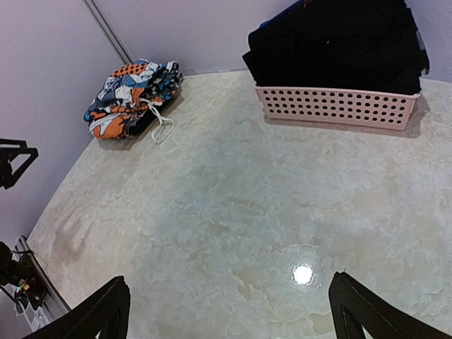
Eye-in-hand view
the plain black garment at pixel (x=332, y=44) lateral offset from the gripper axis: 175 millimeters right
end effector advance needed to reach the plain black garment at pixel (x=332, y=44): 329 millimeters
